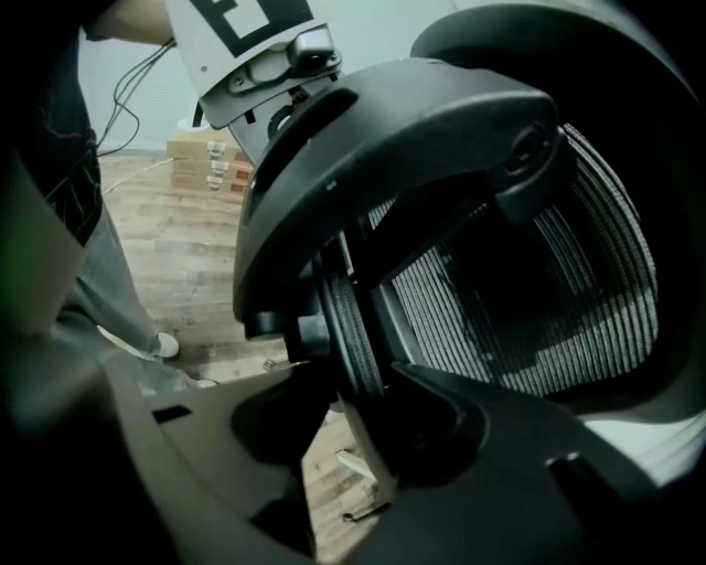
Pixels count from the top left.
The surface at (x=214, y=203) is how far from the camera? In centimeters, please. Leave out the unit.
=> 95.3
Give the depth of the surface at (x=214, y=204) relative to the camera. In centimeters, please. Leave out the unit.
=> 94.8
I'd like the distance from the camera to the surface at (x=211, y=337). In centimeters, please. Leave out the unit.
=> 67.1
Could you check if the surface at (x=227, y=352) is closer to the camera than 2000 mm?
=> yep
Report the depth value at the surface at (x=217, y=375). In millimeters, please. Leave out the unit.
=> 604
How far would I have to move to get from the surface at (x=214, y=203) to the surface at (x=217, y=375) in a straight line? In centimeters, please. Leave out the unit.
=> 116.8
